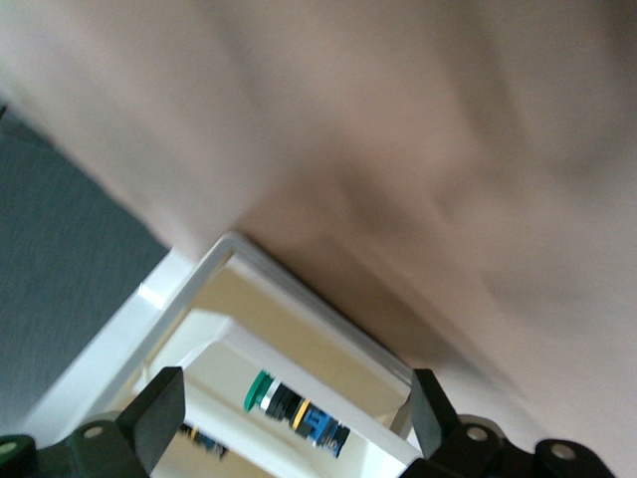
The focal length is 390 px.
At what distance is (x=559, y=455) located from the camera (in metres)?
0.094

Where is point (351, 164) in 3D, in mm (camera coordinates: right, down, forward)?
(14, -36, 175)

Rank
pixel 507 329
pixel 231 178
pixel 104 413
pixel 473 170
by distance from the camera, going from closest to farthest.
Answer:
pixel 473 170, pixel 507 329, pixel 231 178, pixel 104 413

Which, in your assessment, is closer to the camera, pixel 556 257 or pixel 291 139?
pixel 556 257

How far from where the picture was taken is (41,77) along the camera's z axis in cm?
34.5

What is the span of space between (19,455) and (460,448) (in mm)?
110

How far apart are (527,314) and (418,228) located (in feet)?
0.231

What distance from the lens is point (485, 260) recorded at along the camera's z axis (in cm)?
17.5

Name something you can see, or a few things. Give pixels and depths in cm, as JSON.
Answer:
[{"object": "drawer", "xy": [328, 319], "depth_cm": 39.5}]

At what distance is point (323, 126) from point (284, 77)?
0.084ft

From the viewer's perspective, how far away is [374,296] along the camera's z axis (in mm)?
302

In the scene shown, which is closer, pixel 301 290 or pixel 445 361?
pixel 445 361

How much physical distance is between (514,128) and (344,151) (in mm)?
74

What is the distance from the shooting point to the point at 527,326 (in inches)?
7.95

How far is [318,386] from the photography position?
234 mm

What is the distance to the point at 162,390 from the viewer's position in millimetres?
130

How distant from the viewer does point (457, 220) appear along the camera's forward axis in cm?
16.4

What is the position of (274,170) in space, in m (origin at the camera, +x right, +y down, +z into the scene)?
(-0.028, -0.042, 0.226)
